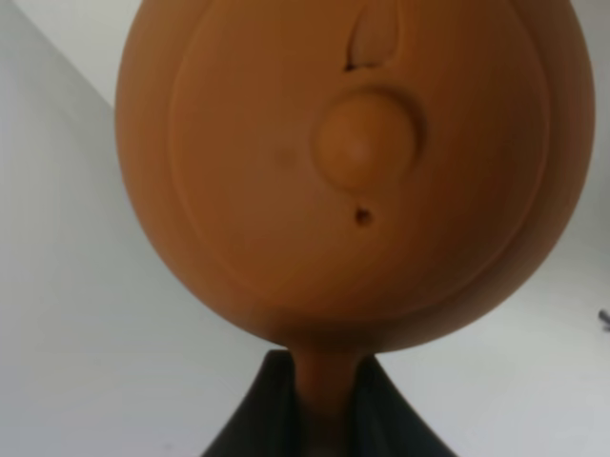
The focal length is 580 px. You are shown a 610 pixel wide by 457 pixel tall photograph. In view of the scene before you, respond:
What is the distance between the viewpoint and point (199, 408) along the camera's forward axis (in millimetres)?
447

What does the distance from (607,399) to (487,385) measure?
0.219 ft

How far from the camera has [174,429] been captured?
442 mm

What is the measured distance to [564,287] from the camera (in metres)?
0.208

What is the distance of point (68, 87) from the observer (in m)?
0.475

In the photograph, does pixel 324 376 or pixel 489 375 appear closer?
pixel 324 376

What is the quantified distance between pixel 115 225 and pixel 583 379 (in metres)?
0.349

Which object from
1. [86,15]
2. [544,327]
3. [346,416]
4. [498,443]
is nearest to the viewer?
[346,416]

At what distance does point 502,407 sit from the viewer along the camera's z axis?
0.285 meters

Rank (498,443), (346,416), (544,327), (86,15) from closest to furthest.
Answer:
(346,416), (544,327), (498,443), (86,15)

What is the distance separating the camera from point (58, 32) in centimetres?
46.1

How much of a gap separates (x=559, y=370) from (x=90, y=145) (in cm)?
37.9

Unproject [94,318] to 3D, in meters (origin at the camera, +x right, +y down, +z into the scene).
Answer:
(-0.157, 0.070, 0.439)

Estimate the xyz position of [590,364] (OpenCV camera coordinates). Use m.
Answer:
(0.108, 0.052, 0.221)

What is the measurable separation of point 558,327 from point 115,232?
1.111 ft

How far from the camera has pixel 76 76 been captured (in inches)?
18.83

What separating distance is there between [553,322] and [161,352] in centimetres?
30.9

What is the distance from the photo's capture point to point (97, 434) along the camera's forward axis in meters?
0.433

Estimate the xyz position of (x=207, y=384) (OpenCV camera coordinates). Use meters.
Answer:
(-0.075, 0.123, 0.450)

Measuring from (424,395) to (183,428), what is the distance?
0.198m

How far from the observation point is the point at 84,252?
0.446 meters

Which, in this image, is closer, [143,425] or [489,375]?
[489,375]

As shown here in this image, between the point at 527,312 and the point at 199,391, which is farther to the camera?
the point at 199,391
